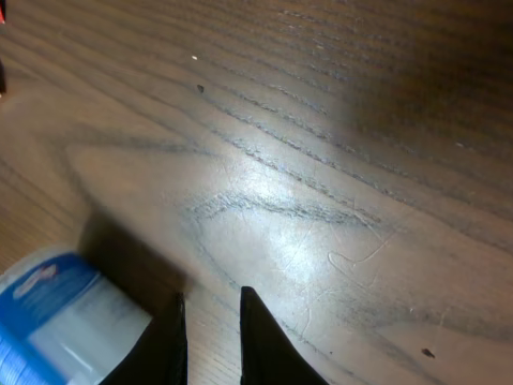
**Where's the container at column 50, row 315 relative to the claw, left or right?**
left

**Along the direction of approach, how far does the container at column 50, row 315 lie ahead of the tips? Round it.**
around 7 cm

